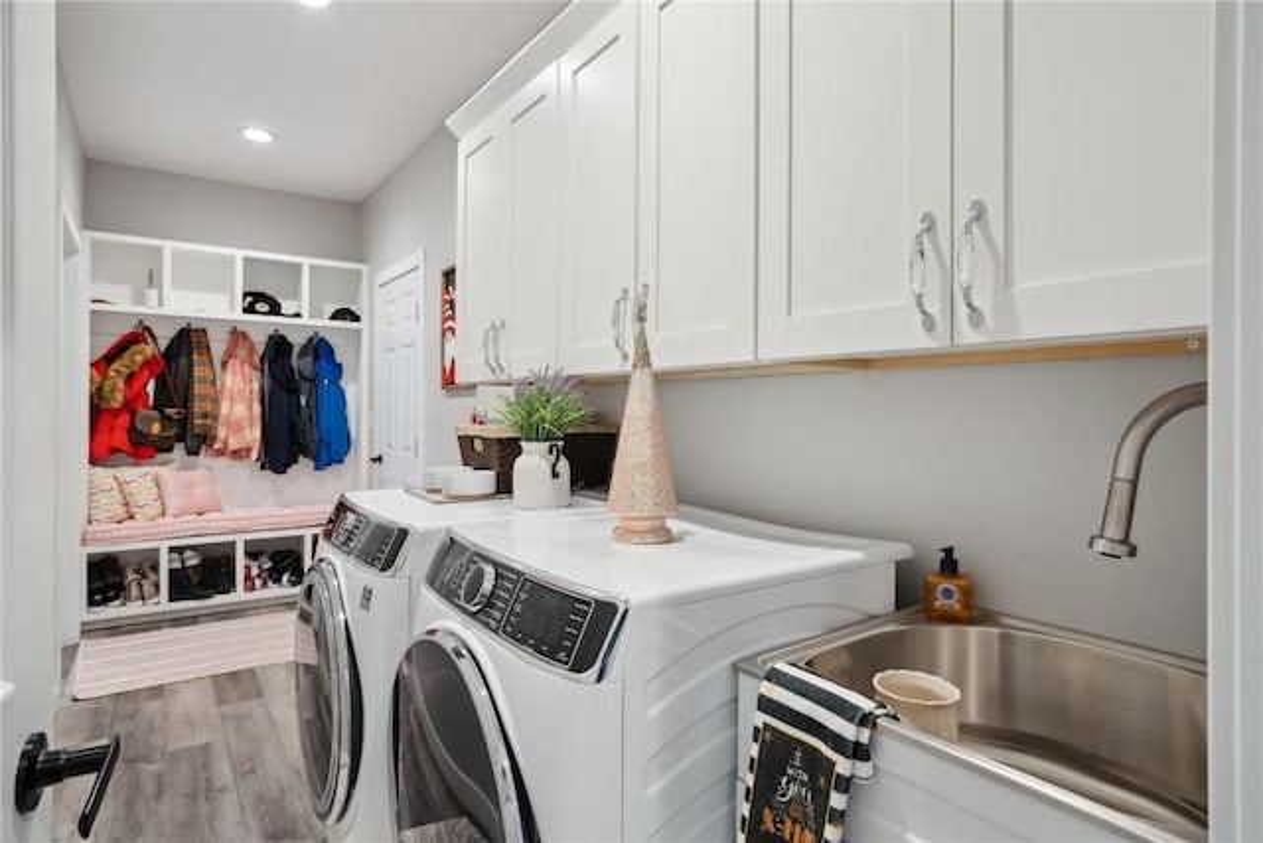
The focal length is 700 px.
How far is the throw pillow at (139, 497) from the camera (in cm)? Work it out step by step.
Edges: (139, 467), (139, 520)
Actual span: about 30.7 cm
Span in pixels = 520 - 467 = 53 px
Depth = focal length * actual span / span in pixels = 700 * 30.7 / 53 = 405.5 cm
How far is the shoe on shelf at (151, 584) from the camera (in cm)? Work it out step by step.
Edges: (149, 558), (151, 605)
Actual span: about 26.3 cm
Span in pixels = sqrt((151 - 149)^2 + (605 - 558)^2) = 47 px
Depth = focal length * actual span / span in pixels = 700 * 26.3 / 47 = 391.7 cm
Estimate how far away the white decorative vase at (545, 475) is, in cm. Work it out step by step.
Edges: (541, 441), (541, 509)
Actual span: about 17.9 cm
Span in pixels = 509 - 441 = 68 px
Depth = focal length * actual span / span in pixels = 700 * 17.9 / 68 = 184.3 cm
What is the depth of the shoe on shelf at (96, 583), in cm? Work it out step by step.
Edges: (96, 558), (96, 607)
Actual span: about 26.7 cm
Span in pixels = 607 - 558 = 49 px
Depth = focal length * actual span / span in pixels = 700 * 26.7 / 49 = 381.4 cm
